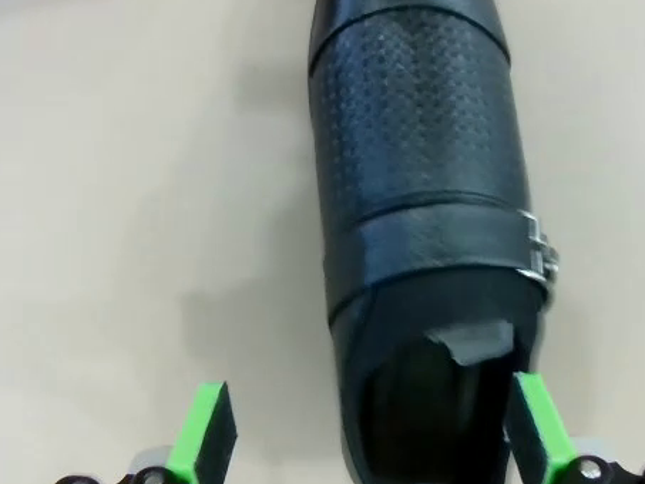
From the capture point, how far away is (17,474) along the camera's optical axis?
0.840 feet

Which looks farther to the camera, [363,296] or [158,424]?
[158,424]

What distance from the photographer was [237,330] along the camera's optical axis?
0.794 feet

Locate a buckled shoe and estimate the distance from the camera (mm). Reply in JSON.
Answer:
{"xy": [415, 147], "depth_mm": 162}

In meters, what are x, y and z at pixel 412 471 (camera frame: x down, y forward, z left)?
(0.079, 0.163, -0.030)

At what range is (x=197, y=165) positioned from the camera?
0.732 ft

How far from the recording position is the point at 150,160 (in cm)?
22.1

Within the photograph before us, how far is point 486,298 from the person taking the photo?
0.15 m

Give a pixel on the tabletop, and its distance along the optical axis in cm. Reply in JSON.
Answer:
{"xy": [81, 175], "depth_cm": 22.1}

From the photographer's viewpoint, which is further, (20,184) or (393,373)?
(20,184)

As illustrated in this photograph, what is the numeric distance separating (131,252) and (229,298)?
0.05m

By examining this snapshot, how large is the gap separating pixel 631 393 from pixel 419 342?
209mm

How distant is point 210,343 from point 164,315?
26 mm

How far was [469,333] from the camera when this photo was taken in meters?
0.15

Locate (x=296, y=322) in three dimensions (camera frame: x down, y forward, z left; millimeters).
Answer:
(38, 243, 12)

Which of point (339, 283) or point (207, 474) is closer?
point (207, 474)

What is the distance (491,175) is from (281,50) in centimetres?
10.9

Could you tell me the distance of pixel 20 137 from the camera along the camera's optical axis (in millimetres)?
214

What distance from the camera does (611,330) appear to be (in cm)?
25.6
